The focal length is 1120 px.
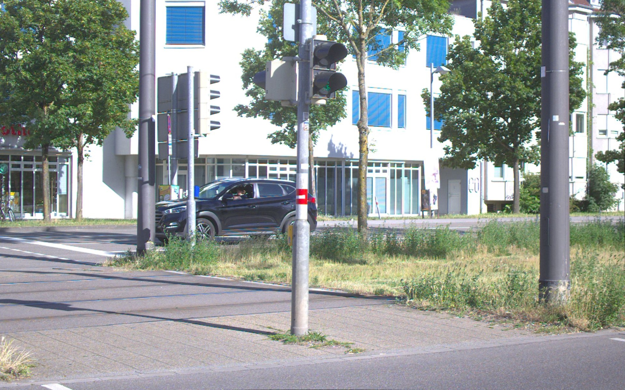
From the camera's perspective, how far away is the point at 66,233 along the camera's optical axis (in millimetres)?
31213

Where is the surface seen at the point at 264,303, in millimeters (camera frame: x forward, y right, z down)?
(13435, -553, 1346)

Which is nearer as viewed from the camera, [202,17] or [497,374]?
[497,374]

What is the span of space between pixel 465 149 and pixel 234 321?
38.0 m

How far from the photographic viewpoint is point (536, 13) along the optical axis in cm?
4652

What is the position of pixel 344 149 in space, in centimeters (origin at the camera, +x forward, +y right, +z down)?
(5462, 166, -203)

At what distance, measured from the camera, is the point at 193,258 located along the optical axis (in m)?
18.9

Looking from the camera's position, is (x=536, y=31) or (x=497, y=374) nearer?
(x=497, y=374)

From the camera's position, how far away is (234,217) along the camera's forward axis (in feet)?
88.0

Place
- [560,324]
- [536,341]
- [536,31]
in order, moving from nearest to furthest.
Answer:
[536,341], [560,324], [536,31]

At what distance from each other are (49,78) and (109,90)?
84.5 inches

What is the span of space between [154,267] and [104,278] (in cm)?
210

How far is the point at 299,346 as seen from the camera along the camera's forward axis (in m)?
10.2

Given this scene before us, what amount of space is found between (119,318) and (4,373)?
11.3ft

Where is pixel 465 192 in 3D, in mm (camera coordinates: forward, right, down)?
(63162, 8806, 101)

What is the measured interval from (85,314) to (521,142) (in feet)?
124

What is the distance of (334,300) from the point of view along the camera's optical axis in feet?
45.5

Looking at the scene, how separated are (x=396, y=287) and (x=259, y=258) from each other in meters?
4.86

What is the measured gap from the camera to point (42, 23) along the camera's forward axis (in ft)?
112

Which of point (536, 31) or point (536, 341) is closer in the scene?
point (536, 341)

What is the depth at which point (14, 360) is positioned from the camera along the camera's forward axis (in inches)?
349

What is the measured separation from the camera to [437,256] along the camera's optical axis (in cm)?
2157

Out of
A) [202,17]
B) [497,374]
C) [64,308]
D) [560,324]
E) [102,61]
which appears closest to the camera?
[497,374]
